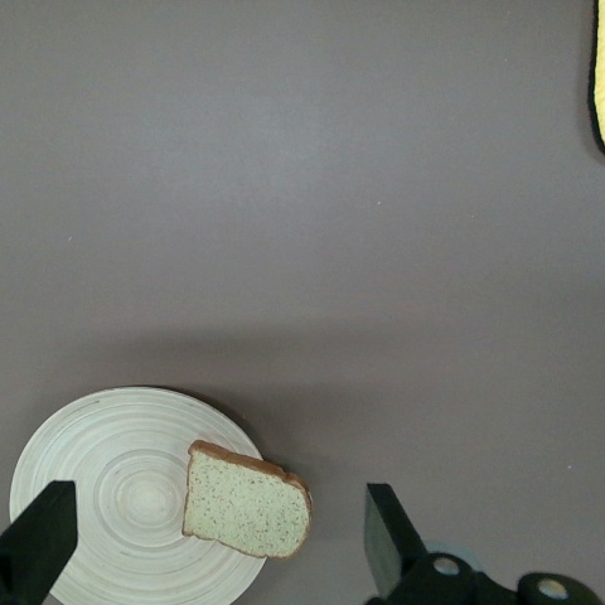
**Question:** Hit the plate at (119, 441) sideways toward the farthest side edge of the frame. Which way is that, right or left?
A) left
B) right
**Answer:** B

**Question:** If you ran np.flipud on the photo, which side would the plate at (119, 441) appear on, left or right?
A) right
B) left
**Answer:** B

